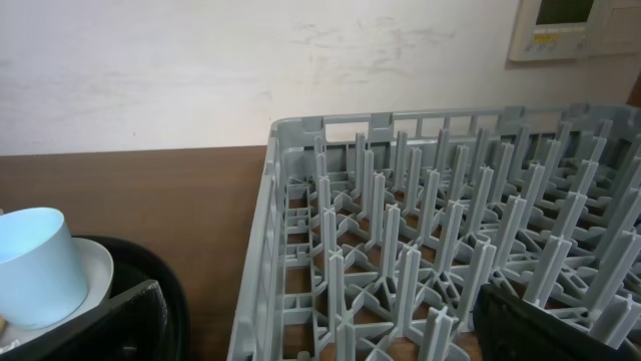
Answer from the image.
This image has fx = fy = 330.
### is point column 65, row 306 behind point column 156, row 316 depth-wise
Yes

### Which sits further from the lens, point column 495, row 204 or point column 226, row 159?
Point column 226, row 159

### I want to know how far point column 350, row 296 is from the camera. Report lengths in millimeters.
Approximately 288 mm

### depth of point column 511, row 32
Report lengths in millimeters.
Approximately 538 mm

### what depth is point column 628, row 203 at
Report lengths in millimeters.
Approximately 298 mm

